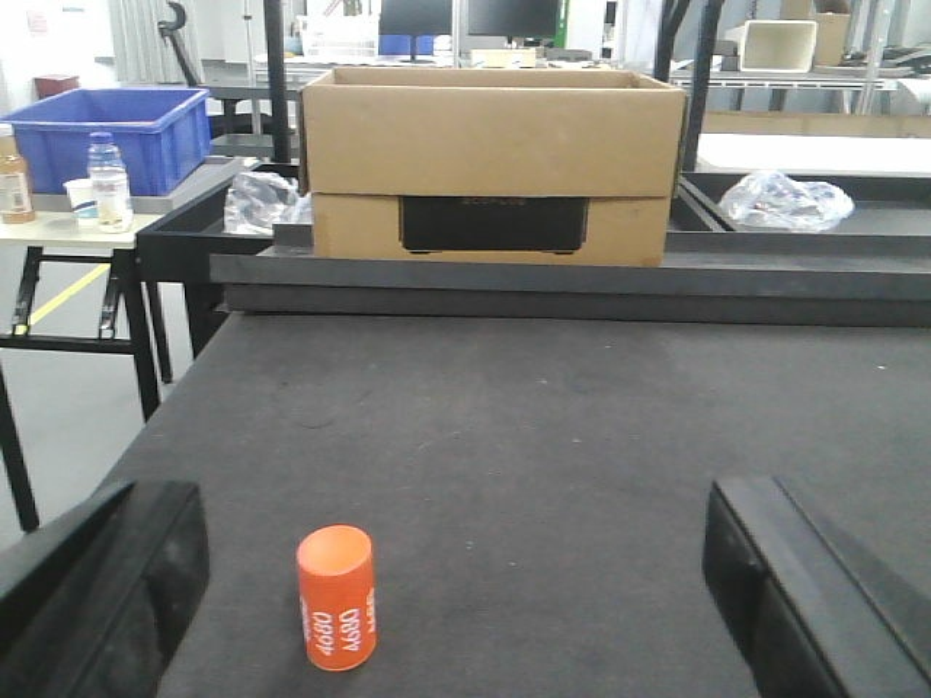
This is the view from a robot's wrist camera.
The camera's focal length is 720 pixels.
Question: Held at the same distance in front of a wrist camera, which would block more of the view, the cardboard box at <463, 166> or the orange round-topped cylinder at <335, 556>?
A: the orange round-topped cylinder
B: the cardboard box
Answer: B

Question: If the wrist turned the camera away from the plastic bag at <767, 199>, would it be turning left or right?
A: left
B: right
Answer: A

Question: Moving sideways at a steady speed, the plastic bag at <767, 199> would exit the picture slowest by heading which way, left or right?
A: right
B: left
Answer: B

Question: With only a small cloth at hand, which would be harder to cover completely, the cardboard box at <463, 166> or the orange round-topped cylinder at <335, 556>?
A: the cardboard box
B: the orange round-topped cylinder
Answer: A

